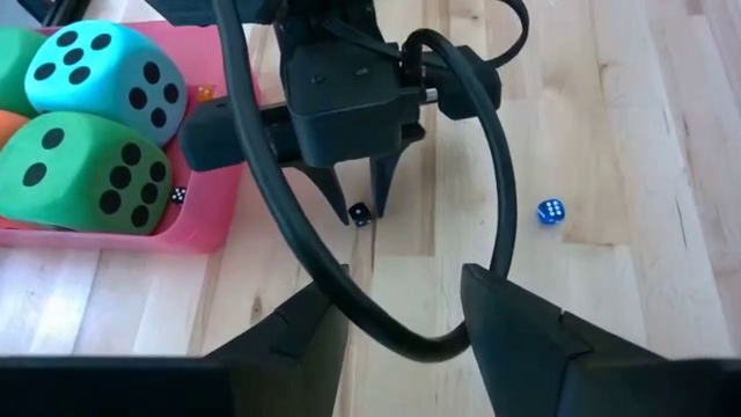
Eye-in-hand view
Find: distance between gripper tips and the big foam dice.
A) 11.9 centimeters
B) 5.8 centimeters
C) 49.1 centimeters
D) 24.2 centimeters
D)
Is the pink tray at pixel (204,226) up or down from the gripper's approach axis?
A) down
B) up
A)
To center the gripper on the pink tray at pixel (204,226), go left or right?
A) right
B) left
B)
